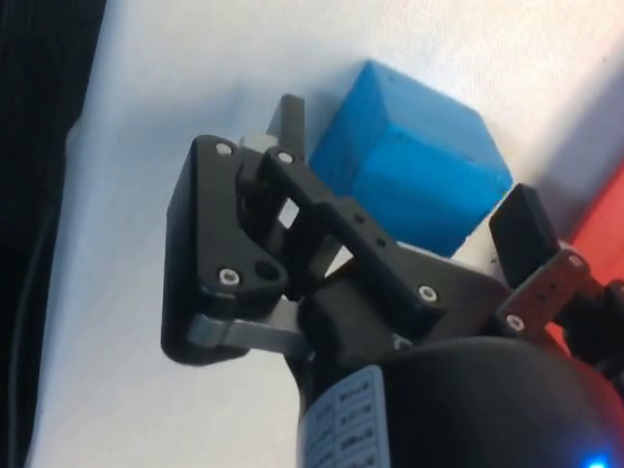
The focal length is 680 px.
pixel (586, 251) camera depth - 27.4 cm
range pixel (287, 434) to pixel (586, 251) - 20.2 cm
nearer the camera, pixel (600, 219) or pixel (0, 195) - pixel (600, 219)
pixel (287, 434) observed depth - 39.2 cm
pixel (161, 447)/pixel (550, 176) farther from lens - pixel (161, 447)
